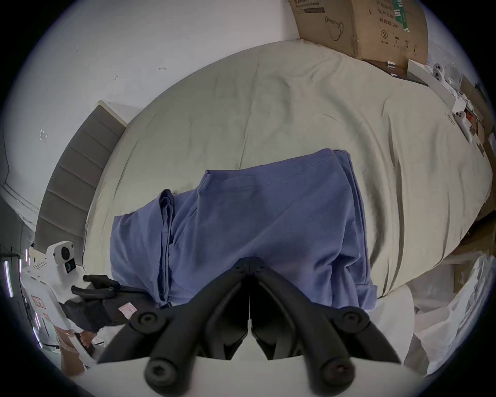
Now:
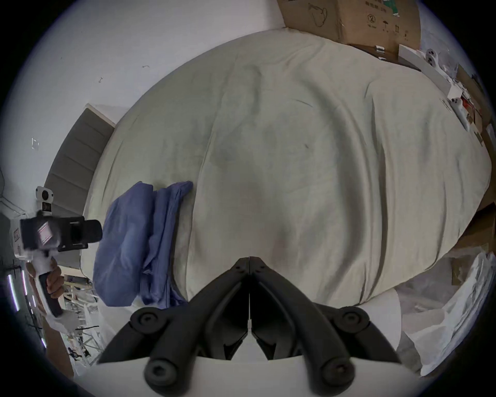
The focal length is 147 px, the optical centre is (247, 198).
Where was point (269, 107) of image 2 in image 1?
[301, 118]
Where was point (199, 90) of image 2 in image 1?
[224, 95]
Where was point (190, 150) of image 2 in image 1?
[222, 152]
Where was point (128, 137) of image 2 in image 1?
[144, 135]
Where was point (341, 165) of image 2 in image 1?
[367, 175]
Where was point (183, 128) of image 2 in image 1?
[212, 130]
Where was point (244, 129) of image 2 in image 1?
[279, 137]
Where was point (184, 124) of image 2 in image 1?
[213, 127]
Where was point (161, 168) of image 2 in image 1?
[189, 168]
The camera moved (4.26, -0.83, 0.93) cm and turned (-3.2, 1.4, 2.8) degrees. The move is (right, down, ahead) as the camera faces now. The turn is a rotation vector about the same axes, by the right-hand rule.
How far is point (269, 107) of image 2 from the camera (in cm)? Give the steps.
Match in image 1: (301, 118)
Lens distortion: too large to triangulate
Estimated depth ≈ 19.4 cm
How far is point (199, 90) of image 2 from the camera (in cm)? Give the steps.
Match in image 1: (224, 95)
Lens distortion: too large to triangulate
Estimated depth ≈ 30.5 cm
